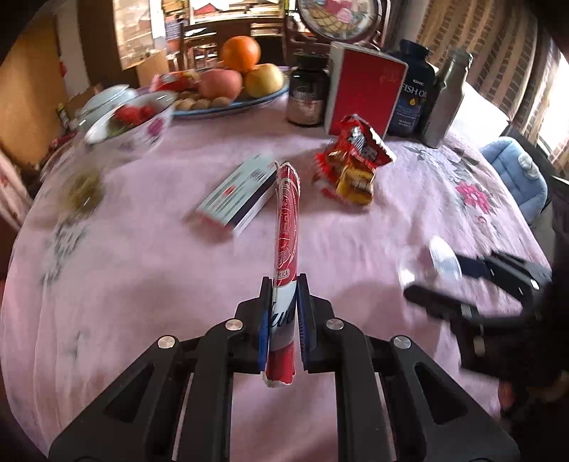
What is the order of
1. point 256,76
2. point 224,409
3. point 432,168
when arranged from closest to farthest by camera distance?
point 224,409 → point 432,168 → point 256,76

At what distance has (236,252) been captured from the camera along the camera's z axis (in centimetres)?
18.3

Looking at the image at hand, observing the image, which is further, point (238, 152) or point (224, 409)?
point (238, 152)

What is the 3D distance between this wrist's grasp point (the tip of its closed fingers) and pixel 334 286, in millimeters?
60

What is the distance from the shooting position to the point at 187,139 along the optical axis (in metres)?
0.28

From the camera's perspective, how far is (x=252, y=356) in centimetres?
6.6

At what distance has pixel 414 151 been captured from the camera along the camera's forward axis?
0.992ft

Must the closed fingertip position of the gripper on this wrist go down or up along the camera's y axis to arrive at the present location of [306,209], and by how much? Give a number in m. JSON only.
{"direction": "up", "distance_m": 0.053}

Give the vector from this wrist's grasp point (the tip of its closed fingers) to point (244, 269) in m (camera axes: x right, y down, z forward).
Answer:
(-0.033, -0.001, 0.045)

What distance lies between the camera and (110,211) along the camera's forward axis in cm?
19.7

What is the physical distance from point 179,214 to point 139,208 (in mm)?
54

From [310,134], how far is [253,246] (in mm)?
200

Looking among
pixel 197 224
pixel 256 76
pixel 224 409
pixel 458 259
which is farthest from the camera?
pixel 256 76

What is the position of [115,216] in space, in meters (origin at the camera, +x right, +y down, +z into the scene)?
(-0.192, -0.013, 0.194)

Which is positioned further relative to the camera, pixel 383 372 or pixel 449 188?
pixel 449 188

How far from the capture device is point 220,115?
318mm

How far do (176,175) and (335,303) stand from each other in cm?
22.0

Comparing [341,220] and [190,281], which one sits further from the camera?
[341,220]

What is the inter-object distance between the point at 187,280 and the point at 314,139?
24.4 centimetres

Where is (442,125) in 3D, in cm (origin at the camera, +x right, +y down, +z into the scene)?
(29.3, -18.9, 29.8)

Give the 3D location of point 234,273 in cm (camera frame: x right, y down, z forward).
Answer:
(-4.1, 3.7, 17.2)

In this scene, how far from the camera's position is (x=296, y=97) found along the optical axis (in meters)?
0.28

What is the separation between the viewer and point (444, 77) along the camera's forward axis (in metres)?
0.23

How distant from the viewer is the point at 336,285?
0.17 metres

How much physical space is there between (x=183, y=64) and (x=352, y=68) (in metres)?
3.80

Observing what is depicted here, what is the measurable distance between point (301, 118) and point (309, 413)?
0.36 m

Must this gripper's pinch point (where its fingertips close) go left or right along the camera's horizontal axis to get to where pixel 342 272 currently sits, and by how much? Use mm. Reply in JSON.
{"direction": "right", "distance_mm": 49}
